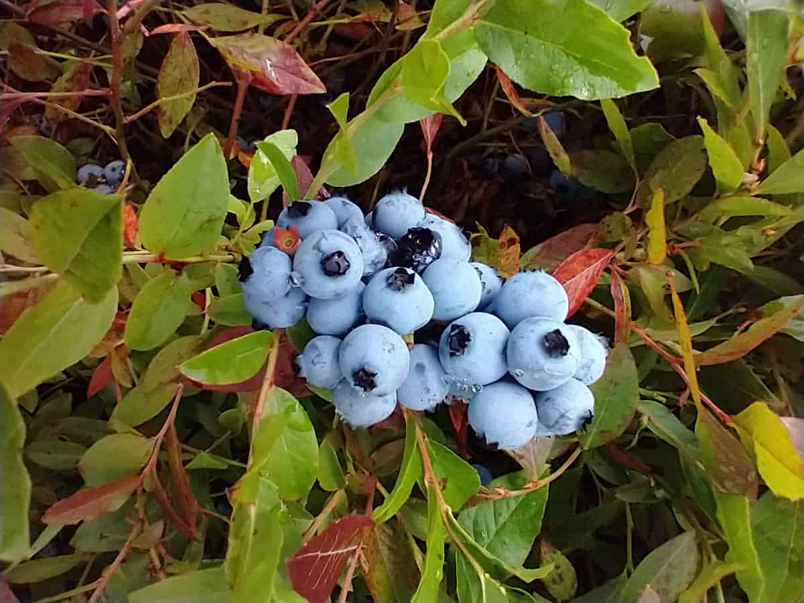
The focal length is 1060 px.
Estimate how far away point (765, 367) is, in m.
0.184
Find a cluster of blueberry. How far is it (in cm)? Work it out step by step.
Pixel: (423, 304)
Edge pixels: (258, 249), (593, 400)
Apparent size = √((593 - 258)² + (400 - 249)²) = 367 px
Physical size ≈ 4.7 cm
Distance = focal length × physical size / apparent size = 1060 × 4.7 / 367 = 13.6 cm
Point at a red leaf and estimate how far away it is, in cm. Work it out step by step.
Pixel: (269, 63)
Edge pixels: (212, 39), (325, 91)
Apparent size = √((325 - 212)² + (91 - 39)²) = 124 px
Physical size ≈ 2.0 cm
Distance = focal length × physical size / apparent size = 1060 × 2.0 / 124 = 17.1 cm
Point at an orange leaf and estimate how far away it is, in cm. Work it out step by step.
Pixel: (582, 274)
Edge pixels: (567, 317), (598, 248)
Apparent size = √((598 - 567)² + (317 - 248)²) = 76 px
Physical size ≈ 1.1 cm
Distance = focal length × physical size / apparent size = 1060 × 1.1 / 76 = 15.3 cm
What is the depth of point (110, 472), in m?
0.162
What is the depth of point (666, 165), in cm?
17.7
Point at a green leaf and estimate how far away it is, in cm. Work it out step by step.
Pixel: (764, 61)
Edge pixels: (758, 137), (769, 11)
Apparent size = √((769 - 758)² + (137 - 11)²) = 126 px
Physical size ≈ 2.0 cm
Distance = focal length × physical size / apparent size = 1060 × 2.0 / 126 = 16.8 cm
